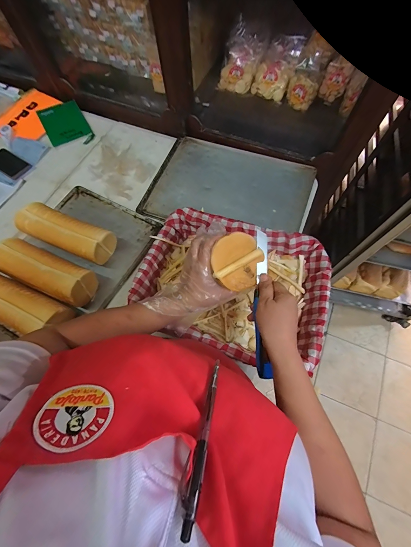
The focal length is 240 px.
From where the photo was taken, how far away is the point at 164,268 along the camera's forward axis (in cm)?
60.2

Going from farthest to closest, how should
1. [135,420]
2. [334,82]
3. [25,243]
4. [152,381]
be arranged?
[334,82], [25,243], [152,381], [135,420]

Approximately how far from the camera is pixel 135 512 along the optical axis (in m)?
0.146

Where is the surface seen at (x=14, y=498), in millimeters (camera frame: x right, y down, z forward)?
(-104, 123, 129)

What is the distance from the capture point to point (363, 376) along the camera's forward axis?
113.9 cm

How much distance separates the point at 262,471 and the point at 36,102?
1282 mm

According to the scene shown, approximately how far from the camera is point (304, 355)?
1.529ft

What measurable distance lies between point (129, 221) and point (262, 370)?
0.554 m

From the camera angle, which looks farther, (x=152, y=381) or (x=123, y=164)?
(x=123, y=164)

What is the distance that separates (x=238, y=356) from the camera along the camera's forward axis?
0.452m

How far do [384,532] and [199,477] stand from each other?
156.7 centimetres

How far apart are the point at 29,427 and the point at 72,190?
746 millimetres

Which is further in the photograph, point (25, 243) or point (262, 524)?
point (25, 243)

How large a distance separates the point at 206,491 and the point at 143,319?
24.7cm

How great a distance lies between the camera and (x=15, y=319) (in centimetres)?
50.1

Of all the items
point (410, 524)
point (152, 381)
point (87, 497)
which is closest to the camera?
point (87, 497)

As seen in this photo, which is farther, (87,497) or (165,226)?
(165,226)

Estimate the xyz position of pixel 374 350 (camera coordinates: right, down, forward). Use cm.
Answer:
(85.5, 38.7, 120.0)

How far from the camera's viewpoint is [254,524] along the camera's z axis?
16.1 centimetres

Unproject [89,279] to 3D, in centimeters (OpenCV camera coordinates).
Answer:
(-27.8, 1.4, 57.1)

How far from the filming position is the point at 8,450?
143mm

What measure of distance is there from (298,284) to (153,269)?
34.9 cm

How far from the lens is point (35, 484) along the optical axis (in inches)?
5.42
